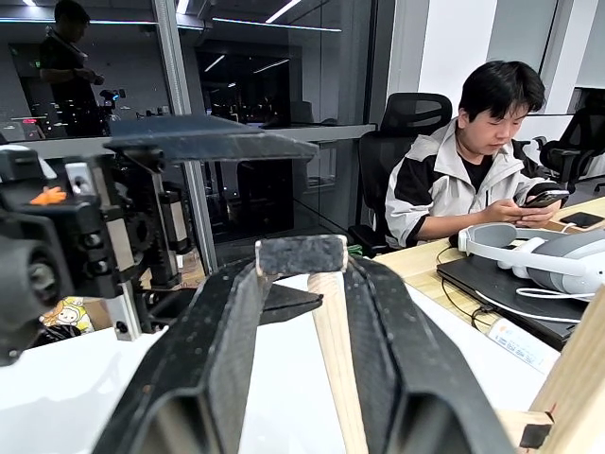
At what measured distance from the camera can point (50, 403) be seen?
0.355 metres

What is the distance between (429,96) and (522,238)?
2.709 ft

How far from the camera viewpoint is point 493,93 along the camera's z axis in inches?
31.39

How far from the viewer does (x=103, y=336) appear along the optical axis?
1.505ft

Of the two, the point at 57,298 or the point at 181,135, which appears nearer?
the point at 57,298

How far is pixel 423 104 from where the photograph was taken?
3.991 ft

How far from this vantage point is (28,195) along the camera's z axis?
10.9 centimetres

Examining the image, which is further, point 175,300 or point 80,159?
point 175,300

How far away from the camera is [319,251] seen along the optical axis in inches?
3.55

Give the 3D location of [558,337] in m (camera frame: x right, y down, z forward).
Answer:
(0.381, 0.138, 0.425)

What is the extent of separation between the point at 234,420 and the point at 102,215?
0.086 m

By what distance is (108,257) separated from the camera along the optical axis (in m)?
0.108

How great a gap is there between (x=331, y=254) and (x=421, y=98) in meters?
1.369

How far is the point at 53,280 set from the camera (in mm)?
91

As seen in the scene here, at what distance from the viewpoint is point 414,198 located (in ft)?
3.238

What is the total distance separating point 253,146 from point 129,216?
0.060 m

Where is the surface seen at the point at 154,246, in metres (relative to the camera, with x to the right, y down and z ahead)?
(-0.071, 0.001, 0.138)

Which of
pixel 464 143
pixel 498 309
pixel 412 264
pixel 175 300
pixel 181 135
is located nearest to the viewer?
pixel 181 135

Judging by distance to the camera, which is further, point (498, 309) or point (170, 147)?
point (498, 309)

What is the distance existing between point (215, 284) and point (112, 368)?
1.442 feet

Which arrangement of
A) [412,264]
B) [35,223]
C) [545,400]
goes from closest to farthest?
[35,223] → [545,400] → [412,264]

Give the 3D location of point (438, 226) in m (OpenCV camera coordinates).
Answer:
(0.441, -0.057, 0.930)

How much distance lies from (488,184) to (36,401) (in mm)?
1230
